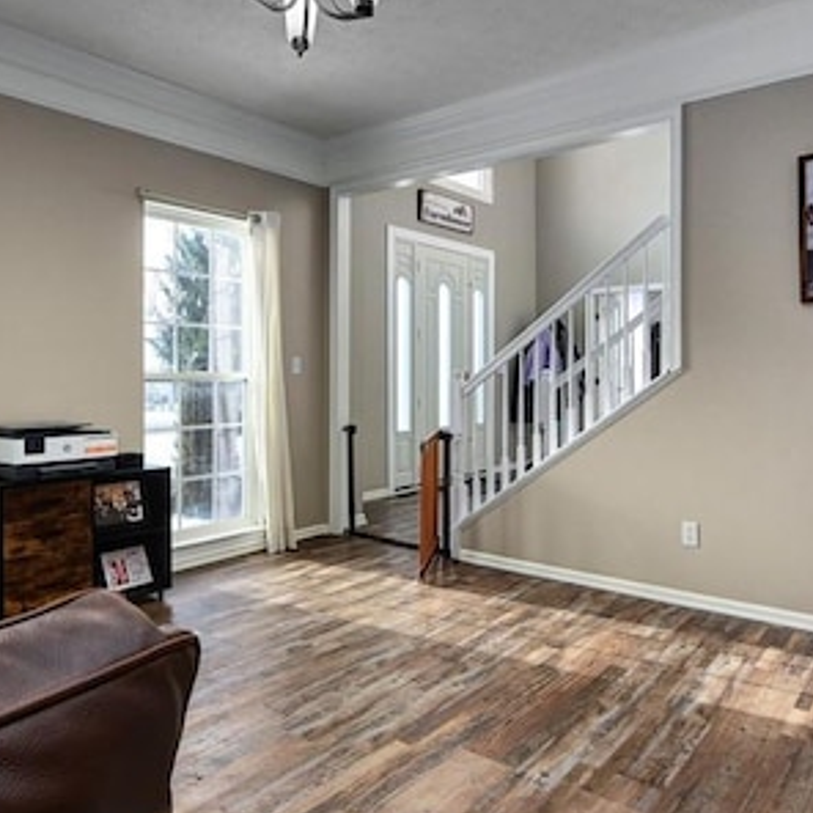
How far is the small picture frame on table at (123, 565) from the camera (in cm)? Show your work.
Endpoints: (102, 576), (150, 564)
Actual size ≈ 25.6 cm
Apparent size = sqrt((150 - 102)^2 + (576 - 564)^2) = 49 px
Focal length ≈ 760 px
Distance = focal length * actual size / apparent size = 760 * 25.6 / 49 = 397.1 cm
